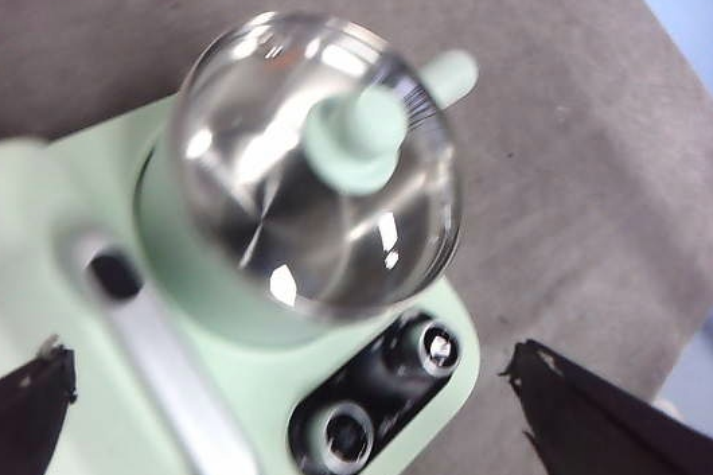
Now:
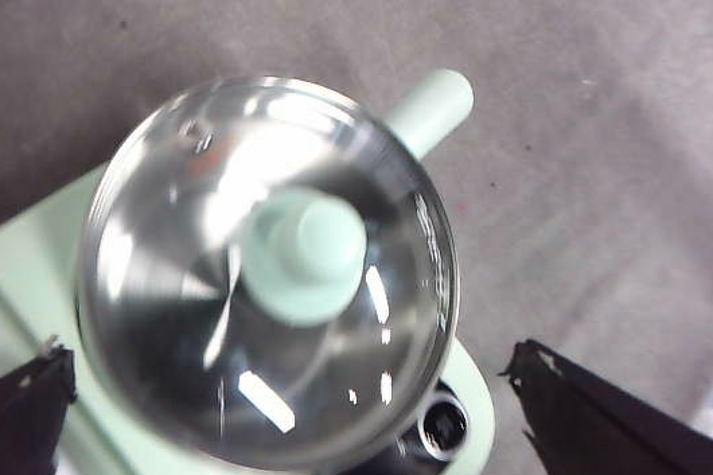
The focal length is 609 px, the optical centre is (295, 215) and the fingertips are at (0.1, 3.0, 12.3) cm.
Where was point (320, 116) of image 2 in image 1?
[363, 63]
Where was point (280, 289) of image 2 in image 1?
[335, 160]
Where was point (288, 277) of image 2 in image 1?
[343, 149]
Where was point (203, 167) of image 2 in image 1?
[271, 73]
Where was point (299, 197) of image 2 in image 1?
[353, 93]
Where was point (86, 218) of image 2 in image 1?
[180, 90]
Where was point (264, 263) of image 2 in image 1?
[324, 137]
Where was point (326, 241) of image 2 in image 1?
[378, 115]
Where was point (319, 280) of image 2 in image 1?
[368, 151]
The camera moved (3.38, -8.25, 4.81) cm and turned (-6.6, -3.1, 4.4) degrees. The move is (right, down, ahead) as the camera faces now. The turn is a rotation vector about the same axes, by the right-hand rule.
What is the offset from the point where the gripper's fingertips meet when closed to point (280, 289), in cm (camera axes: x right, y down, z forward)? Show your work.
In image 1: (335, 160)
Lens distortion: small
With the camera's turn undone = (335, 160) rotated by (6.6, 3.1, -4.4) degrees = (362, 84)
Shift in y = 84 - 289 = -205 px
Pixels from centre = 84 - 215 = -131 px
Depth = (focal length * move down - pixels from centre * move ahead) / shift = (609 * (-8.25) - (-131) * 4.81) / (-205) = (-5024.25 - (-630.11)) / (-205) = -4394.14 / (-205) = 21.4 cm
Right of the camera = (x - centre x) * depth / focal length = (280 - 295) * 21.4 / 609 = -0.5 cm
Down from the camera = (y - centre y) * depth / focal length = (289 - 215) * 21.4 / 609 = 2.6 cm
Offset = (right, down, depth) - fingertips = (-0.5, 2.6, 21.4) - (0.1, 3.0, 12.3) = (-0.6, -0.4, 9.1) cm
Would closing now pinch that exact spot? no
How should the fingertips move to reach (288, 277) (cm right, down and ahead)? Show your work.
In image 1: (343, 149)
Lens distortion: small
With the camera's turn undone = (343, 149) rotated by (6.6, 3.1, -4.4) degrees = (370, 71)
Shift in y = 71 - 277 = -206 px
Pixels from centre = 71 - 215 = -144 px
Depth = (focal length * move down - pixels from centre * move ahead) / shift = (609 * (-8.25) - (-144) * 4.81) / (-206) = (-5024.25 - (-692.64)) / (-206) = -4331.61 / (-206) = 21.0 cm
Right of the camera = (x - centre x) * depth / focal length = (288 - 295) * 21.0 / 609 = -0.2 cm
Down from the camera = (y - centre y) * depth / focal length = (277 - 215) * 21.0 / 609 = 2.1 cm
Offset = (right, down, depth) - fingertips = (-0.2, 2.1, 21.0) - (0.1, 3.0, 12.3) = (-0.3, -0.9, 8.7) cm
Would closing now pinch that exact spot? no
